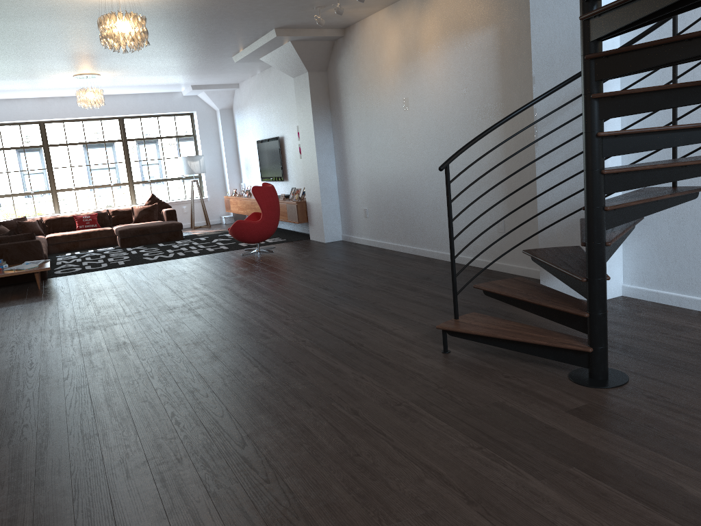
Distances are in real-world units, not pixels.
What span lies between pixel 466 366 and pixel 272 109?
8761mm

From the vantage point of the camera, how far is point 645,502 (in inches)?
85.0

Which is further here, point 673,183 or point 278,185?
point 278,185

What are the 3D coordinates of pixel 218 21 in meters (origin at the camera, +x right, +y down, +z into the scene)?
(-1.56, -2.87, 7.21)

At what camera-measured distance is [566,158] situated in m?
4.76

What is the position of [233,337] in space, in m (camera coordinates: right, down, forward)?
(-0.91, 0.58, 4.70)

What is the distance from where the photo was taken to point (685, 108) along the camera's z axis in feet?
13.6

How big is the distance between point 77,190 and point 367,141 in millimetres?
7771

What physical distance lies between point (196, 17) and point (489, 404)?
5752 mm

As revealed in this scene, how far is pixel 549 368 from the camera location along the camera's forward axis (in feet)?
11.4

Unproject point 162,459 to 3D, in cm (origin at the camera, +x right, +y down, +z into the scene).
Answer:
(-87, 91, 282)

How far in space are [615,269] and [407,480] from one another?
3095 mm

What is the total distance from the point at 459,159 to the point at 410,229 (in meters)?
1.38

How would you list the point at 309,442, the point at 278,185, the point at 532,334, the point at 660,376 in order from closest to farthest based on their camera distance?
the point at 309,442, the point at 660,376, the point at 532,334, the point at 278,185

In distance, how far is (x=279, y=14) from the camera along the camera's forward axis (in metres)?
7.15

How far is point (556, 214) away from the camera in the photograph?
16.3ft

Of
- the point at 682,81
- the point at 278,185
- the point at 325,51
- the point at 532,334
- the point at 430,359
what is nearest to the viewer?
the point at 532,334

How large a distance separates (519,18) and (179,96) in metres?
9.72

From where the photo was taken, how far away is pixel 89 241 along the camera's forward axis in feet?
37.3

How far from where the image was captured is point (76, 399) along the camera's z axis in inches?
145

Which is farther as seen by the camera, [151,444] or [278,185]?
[278,185]

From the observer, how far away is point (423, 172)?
7.14 metres

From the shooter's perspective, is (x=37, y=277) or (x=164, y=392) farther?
(x=37, y=277)
